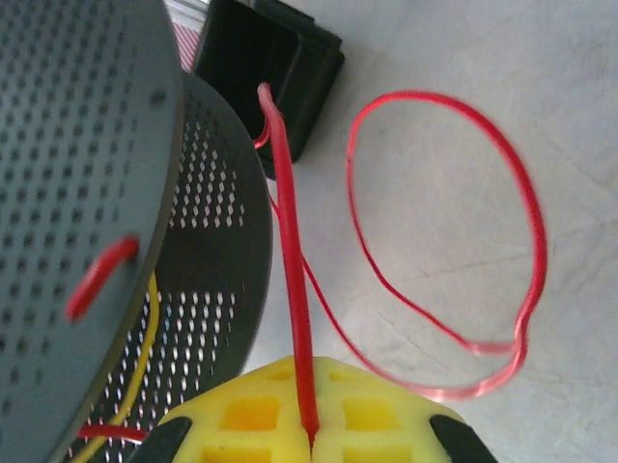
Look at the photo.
Between the surface at 593,171 and the surface at 168,43, the distance is 16 centimeters.
The distance between the lens and the surface at 596,167 is 15 centimeters.
The extra depth of the surface at 282,263 over the surface at 168,43 is 28 centimeters.
